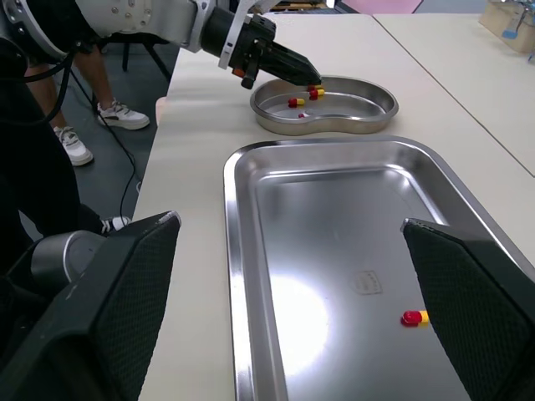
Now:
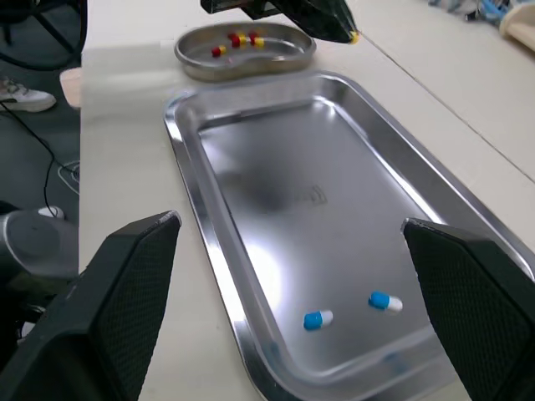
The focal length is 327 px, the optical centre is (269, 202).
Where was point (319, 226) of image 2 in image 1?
[368, 321]
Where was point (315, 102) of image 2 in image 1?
[388, 169]
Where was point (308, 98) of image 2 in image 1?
[379, 165]
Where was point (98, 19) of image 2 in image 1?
[190, 62]
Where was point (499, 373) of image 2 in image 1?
on the gripper
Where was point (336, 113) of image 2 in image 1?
[410, 185]
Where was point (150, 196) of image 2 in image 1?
[194, 248]
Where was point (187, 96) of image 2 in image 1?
[252, 147]
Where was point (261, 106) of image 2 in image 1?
[327, 166]
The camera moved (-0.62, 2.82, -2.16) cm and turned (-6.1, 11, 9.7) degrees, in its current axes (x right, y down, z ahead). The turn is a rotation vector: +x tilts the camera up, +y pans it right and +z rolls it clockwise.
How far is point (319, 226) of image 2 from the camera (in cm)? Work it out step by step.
Match in image 1: (368, 321)
Lens distortion: small
Without the rotation = (368, 321) rotated by (6.1, -11, -9.7) degrees = (315, 267)
Shift in y = 267 - 226 = 41 px
Pixels from centre = 267 - 202 = 65 px
Depth = (focal length × move down - pixels from centre × move ahead) / shift = (327 × 2.82 - 65 × (-2.16)) / 41 = (922.14 - (-140.4)) / 41 = 1062.54 / 41 = 25.9 cm
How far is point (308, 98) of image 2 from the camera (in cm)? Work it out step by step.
Match in image 1: (379, 165)
Lens distortion: small
Without the rotation = (379, 165) rotated by (6.1, -11, -9.7) degrees = (304, 119)
Shift in y = 119 - 98 = 21 px
Pixels from centre = 119 - 202 = -83 px
Depth = (focal length × move down - pixels from centre × move ahead) / shift = (327 × 2.82 - (-83) × (-2.16)) / 21 = (922.14 - 179.28) / 21 = 742.86 / 21 = 35.4 cm
